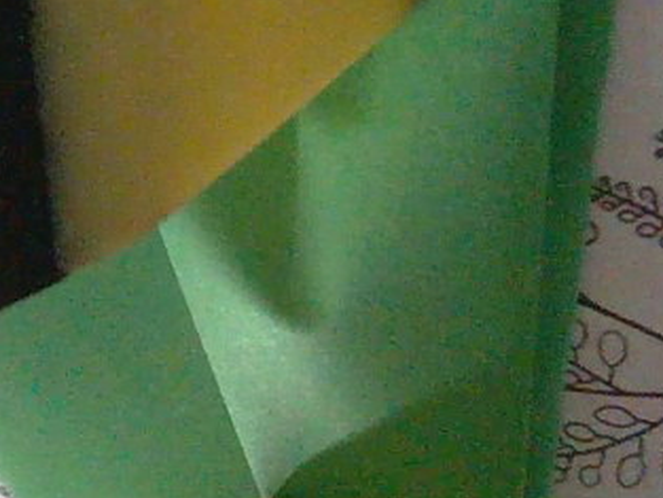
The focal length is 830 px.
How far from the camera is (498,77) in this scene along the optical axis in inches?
2.63

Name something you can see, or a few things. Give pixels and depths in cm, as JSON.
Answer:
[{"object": "paper", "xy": [407, 274], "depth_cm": 7.5}]

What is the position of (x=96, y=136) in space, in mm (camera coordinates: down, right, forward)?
(-6, -12, 41)

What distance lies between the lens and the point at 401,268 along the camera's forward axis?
7.5cm

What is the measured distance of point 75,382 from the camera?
101 millimetres

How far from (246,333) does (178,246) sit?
12mm

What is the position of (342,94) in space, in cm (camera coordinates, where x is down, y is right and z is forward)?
(-1.3, 0.1, 7.2)

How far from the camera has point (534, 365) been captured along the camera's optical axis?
0.07 m

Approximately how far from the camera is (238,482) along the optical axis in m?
0.10

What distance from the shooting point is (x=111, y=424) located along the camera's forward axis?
10.1cm

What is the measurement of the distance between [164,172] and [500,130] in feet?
0.11

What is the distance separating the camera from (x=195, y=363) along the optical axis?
9.2 cm

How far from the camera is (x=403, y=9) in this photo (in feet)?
0.21

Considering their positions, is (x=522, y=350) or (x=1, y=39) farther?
(x=522, y=350)

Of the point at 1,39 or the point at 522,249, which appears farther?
the point at 522,249

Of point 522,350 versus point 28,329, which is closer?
point 522,350

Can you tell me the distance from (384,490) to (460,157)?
34mm
